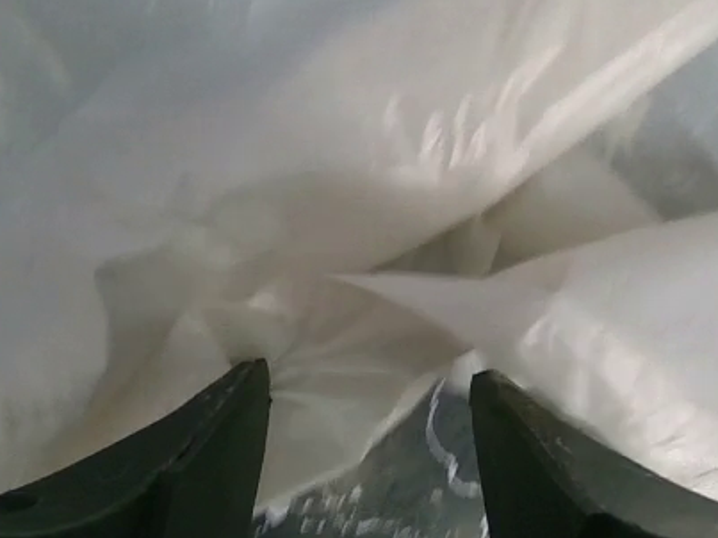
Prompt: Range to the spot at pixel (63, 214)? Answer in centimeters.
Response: About 13.3 centimeters

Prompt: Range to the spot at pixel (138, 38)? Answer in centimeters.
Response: About 12.7 centimeters

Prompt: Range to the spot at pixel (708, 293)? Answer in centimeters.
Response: About 14.3 centimeters

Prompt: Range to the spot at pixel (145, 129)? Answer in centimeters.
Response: About 13.1 centimeters

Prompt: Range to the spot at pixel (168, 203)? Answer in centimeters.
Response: About 13.5 centimeters

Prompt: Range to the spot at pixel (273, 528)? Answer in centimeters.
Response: About 16.5 centimeters

